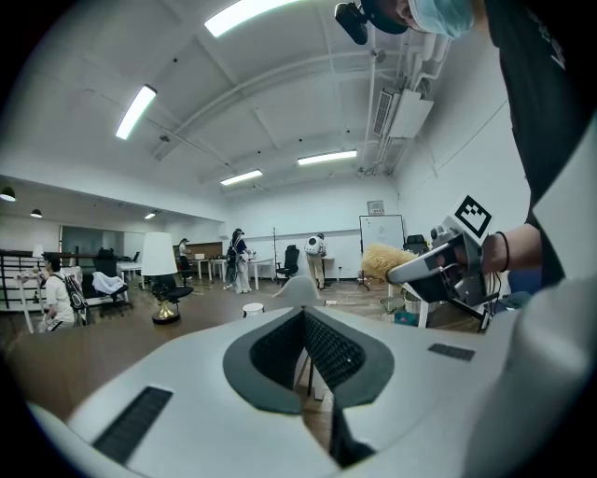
Q: Pixel <351, 262> vs pixel <303, 122>: is the first one nearer the camera? (Y/N)
A: N
Q: Find the difference in distance from the camera, pixel <254, 151> versus pixel <245, 111>. Report lengths in meters.
A: 1.18
Q: Which is further off, pixel <255, 240> or pixel <299, 161>?
A: pixel <255, 240>
Q: What's the z-distance of pixel <371, 217> from the camera? Report lengths in meters.
A: 3.27
Q: Pixel <299, 161> is how far from pixel <371, 217>? Report lengths in meters.
A: 2.15
